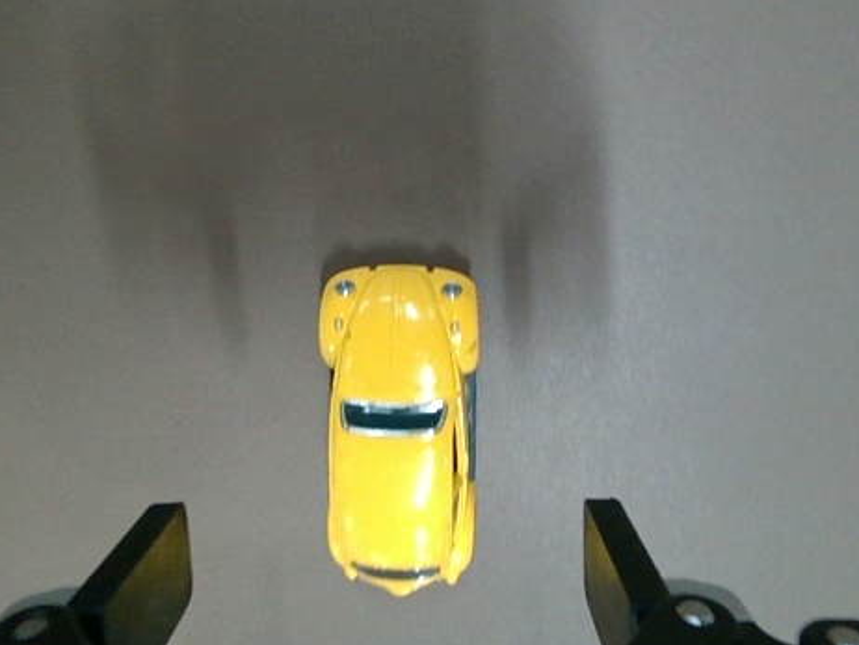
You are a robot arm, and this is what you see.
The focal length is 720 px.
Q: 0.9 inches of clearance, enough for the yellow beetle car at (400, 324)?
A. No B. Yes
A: A
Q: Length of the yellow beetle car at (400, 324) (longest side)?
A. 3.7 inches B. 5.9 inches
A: A
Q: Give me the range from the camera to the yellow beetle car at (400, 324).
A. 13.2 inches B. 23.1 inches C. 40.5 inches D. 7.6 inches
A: D
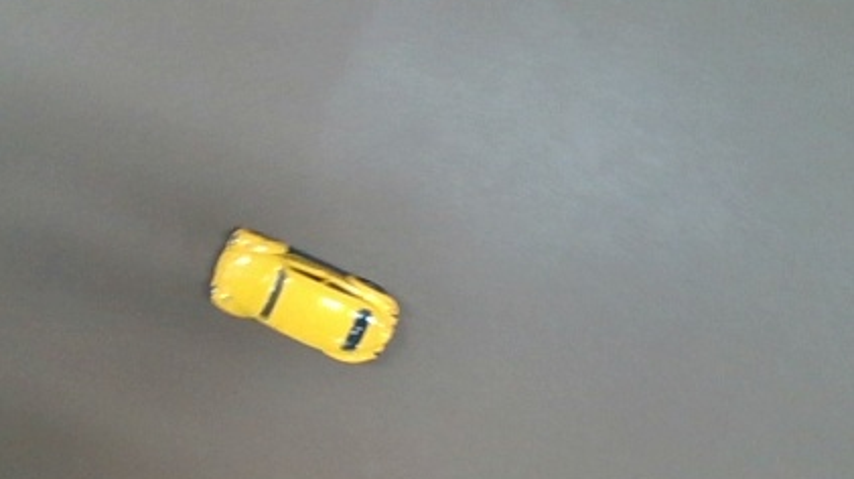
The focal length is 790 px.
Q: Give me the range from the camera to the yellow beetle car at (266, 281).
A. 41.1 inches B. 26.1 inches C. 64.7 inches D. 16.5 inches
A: D
